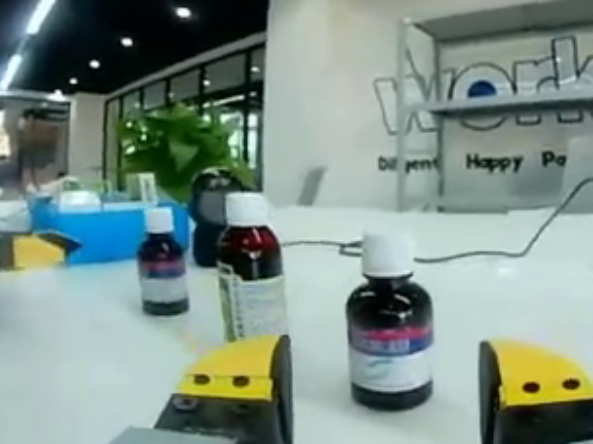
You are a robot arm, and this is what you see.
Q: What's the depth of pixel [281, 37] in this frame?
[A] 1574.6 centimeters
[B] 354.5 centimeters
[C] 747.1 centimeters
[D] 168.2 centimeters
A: [B]
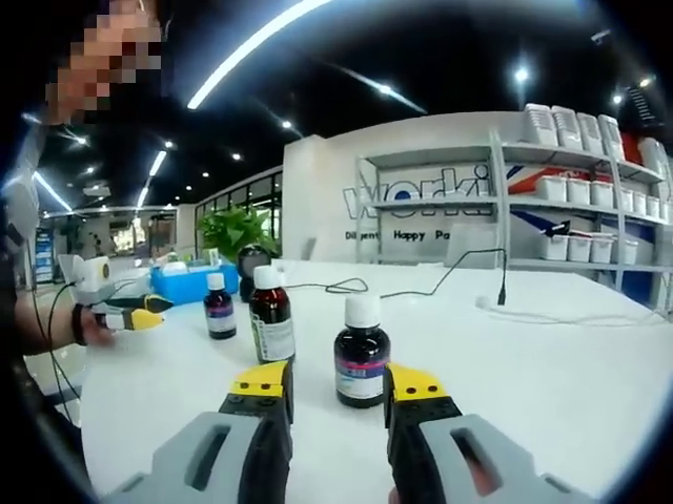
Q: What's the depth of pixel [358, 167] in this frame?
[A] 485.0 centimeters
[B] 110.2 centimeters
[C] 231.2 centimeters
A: [C]
